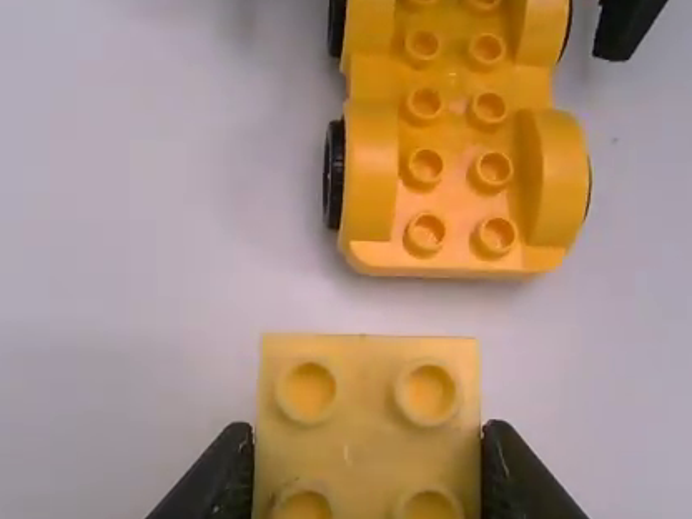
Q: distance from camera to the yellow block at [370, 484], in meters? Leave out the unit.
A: 0.091
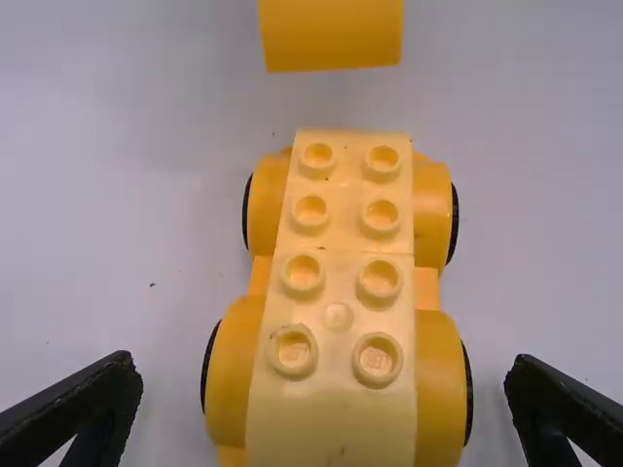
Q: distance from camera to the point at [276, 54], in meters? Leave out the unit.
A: 0.090
